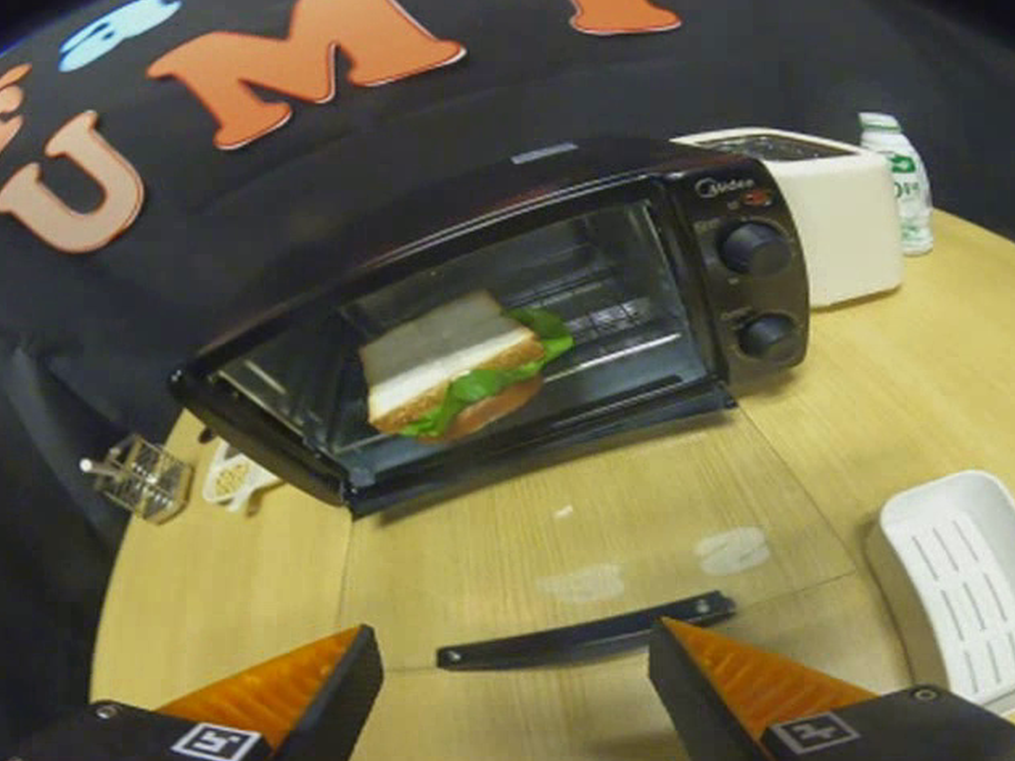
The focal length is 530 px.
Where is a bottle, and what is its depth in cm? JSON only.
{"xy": [885, 139], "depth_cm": 26.3}
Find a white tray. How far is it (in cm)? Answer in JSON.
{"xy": [949, 536], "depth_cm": 16.8}
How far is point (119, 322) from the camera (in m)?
0.718
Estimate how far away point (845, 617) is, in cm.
20.6
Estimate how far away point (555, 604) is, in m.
0.284
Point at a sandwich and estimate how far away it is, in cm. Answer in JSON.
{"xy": [456, 364], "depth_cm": 30.0}
